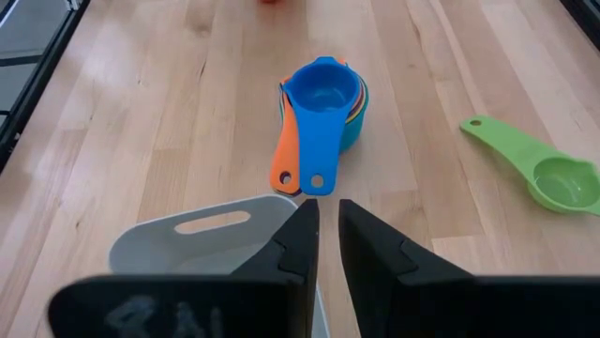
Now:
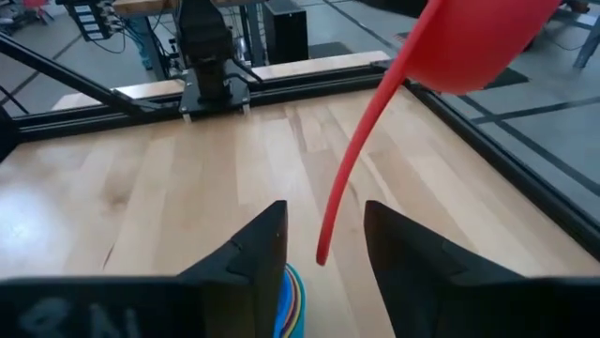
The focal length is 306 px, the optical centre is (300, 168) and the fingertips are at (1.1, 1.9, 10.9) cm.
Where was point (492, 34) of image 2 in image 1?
out of view
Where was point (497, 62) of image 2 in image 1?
out of view
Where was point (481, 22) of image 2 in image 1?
out of view
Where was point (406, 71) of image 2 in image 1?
out of view
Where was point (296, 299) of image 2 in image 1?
[362, 94]
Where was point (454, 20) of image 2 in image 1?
out of view
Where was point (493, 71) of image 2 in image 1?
out of view
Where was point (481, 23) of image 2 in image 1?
out of view
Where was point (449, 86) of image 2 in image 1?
out of view
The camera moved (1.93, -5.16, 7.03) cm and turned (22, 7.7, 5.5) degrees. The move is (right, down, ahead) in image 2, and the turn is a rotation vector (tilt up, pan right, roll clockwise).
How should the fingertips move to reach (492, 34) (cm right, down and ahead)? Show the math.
Same point in image 1: out of view, so can't triangulate
Depth by eye: about 9.1 cm
Right of the camera = (x - centre x) * depth / focal length = (492 - 300) * 9.1 / 306 = 5.7 cm
Down from the camera = (y - centre y) * depth / focal length = (34 - 168) * 9.1 / 306 = -4.0 cm
From the fingertips = (right, down, depth) - fingertips = (5.7, -4.0, 9.1) - (1.1, 1.9, 10.9) = (4.6, -5.9, -1.8) cm
Between the fingers? no
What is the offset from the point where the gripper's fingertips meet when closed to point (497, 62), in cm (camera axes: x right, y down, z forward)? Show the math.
Same point in image 1: out of view, so can't triangulate
Depth by eye: about 9.7 cm
Right of the camera = (x - centre x) * depth / focal length = (497 - 300) * 9.7 / 306 = 6.2 cm
Down from the camera = (y - centre y) * depth / focal length = (62 - 168) * 9.7 / 306 = -3.4 cm
From the fingertips = (right, down, depth) - fingertips = (6.2, -3.4, 9.7) - (1.1, 1.9, 10.9) = (5.1, -5.3, -1.2) cm
Between the fingers? no
